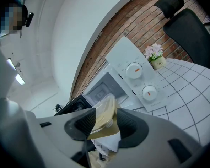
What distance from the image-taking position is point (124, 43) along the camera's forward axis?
0.11 m

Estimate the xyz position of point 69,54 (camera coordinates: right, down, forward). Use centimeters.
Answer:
(-59.4, -48.9, 74.4)

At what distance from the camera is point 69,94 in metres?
1.82

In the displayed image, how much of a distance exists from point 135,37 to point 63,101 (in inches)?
145.70

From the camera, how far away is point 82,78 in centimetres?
112.1

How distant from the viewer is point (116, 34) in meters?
0.45

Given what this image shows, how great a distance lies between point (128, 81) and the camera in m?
0.15

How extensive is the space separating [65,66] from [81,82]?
0.50 m

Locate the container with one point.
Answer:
(105, 114)

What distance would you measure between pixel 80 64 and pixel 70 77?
49.6cm

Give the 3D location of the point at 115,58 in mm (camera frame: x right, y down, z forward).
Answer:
(28, -68, 135)

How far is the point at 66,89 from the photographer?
1696 millimetres

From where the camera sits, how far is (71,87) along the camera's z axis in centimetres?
135.6

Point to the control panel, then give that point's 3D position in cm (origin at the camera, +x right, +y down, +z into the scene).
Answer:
(140, 81), at (9.4, -0.5, 12.8)

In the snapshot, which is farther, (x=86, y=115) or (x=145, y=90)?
(x=145, y=90)

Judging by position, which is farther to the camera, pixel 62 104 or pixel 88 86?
pixel 62 104

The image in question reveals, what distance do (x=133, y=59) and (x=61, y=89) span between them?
3.00m

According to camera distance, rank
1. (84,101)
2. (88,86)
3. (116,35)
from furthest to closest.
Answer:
(116,35) → (84,101) → (88,86)

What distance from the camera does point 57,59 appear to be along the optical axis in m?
1.11
